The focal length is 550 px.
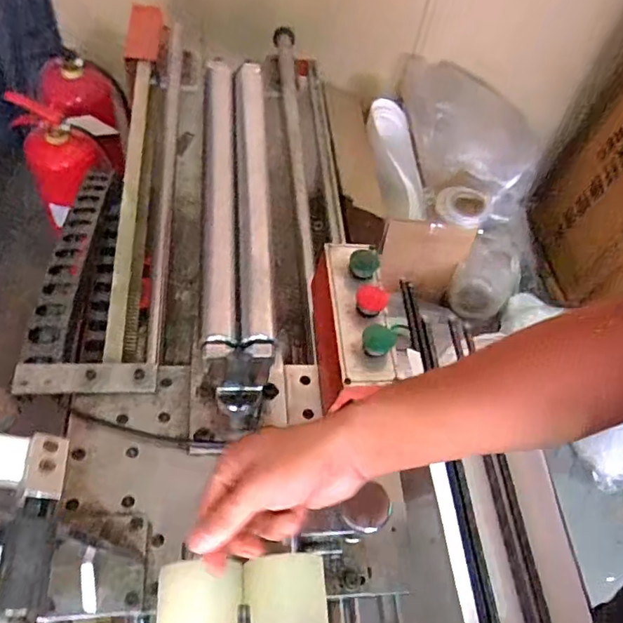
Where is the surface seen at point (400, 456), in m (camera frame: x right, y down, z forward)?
(0.067, 0.109, 0.403)

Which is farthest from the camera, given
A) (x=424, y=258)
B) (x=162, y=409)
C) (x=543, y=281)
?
(x=543, y=281)

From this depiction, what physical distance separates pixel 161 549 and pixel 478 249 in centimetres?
138.5

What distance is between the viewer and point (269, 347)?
586 mm

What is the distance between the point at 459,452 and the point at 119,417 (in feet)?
1.43

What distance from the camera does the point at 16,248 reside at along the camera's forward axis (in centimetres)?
196.3

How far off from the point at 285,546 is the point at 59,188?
1279 millimetres

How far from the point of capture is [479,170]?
167.9 cm

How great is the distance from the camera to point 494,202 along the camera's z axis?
180.5cm

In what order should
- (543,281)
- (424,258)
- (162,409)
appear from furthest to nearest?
(543,281), (424,258), (162,409)

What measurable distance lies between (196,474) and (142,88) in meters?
0.92

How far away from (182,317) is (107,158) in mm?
753

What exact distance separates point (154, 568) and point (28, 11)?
151.4cm

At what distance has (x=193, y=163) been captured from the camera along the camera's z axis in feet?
3.60

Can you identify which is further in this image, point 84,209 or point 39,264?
point 39,264

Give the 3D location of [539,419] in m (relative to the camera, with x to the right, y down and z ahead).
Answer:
(0.169, 0.081, 0.400)

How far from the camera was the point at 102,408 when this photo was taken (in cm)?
67.7

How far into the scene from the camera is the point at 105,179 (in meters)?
1.11

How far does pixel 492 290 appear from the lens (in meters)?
1.72

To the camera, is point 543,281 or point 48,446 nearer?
point 48,446

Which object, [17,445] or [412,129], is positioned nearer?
[17,445]

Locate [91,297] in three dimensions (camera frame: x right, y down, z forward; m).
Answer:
(-0.441, -0.025, 1.135)

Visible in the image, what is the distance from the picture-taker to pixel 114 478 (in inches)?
24.94
